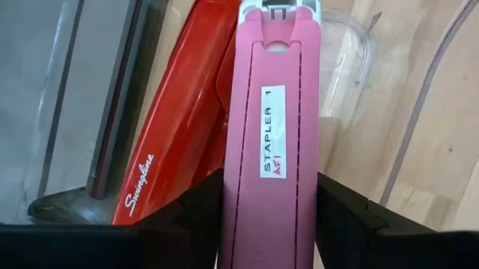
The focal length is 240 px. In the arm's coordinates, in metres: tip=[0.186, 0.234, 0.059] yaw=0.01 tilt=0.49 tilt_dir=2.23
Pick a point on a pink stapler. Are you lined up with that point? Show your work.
Pink stapler: at (270, 134)
Where the gripper would land: (264, 179)
Error right in the picture ≈ 0.008 m
Error up in the picture ≈ 0.019 m
Picture right, in the arm's axes = (cos(yaw), sin(yaw)) = (cos(0.01), sin(0.01)) = (1.000, 0.010)
Picture up, in the arm's axes = (-sin(yaw), cos(yaw)) = (-0.010, 1.000)
Move = error right · picture right + error up · picture up = 0.008 · (1.000, 0.010) + 0.019 · (-0.010, 1.000) = (0.008, 0.019) m
Goal = tip + move = (0.186, 0.234) + (0.008, 0.019) = (0.194, 0.253) m
Distance to move = √(0.008² + 0.019²) = 0.021 m
Lined up (within 0.02 m)? 0.021 ≥ 0.02, so no
